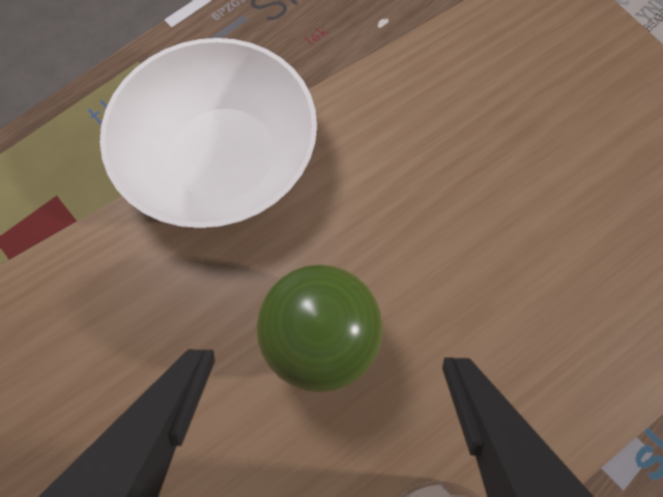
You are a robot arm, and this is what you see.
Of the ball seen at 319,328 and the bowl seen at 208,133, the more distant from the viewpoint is the bowl.
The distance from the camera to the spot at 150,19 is 54 inches.
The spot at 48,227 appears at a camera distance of 11 inches.
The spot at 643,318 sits 10 inches from the camera.
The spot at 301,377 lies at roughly 8 inches from the camera.
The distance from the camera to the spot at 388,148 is 11 inches.
